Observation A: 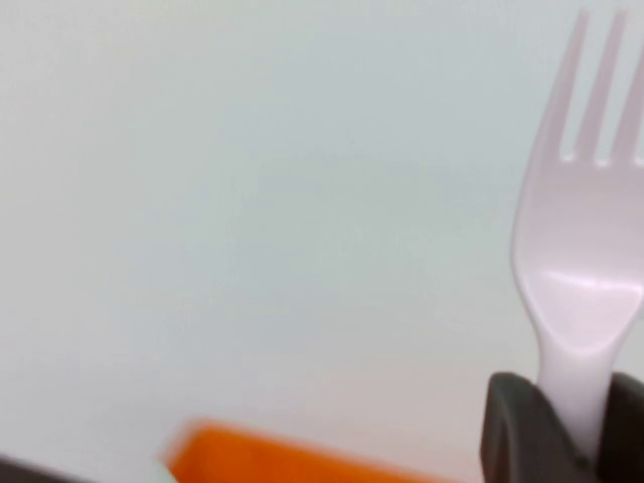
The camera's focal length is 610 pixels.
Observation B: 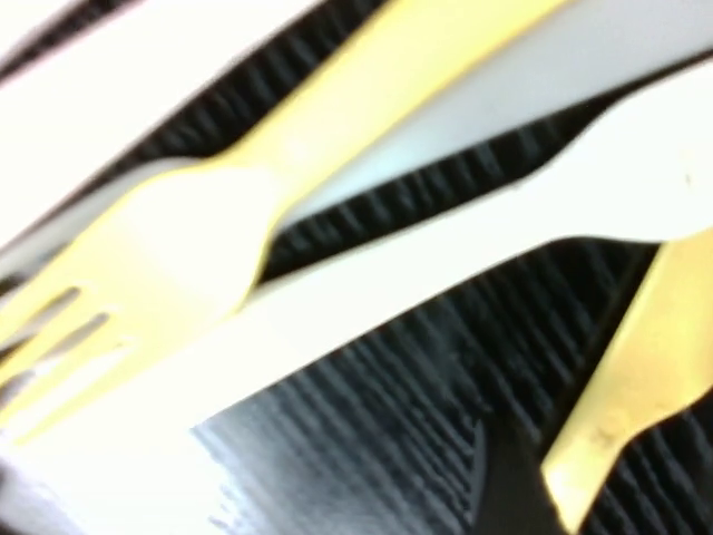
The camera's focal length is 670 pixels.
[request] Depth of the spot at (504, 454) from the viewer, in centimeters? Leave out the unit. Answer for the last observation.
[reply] 10
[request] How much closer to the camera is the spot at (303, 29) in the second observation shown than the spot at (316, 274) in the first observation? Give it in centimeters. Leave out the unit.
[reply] 21
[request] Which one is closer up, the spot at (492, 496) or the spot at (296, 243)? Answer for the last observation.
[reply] spot at (492, 496)
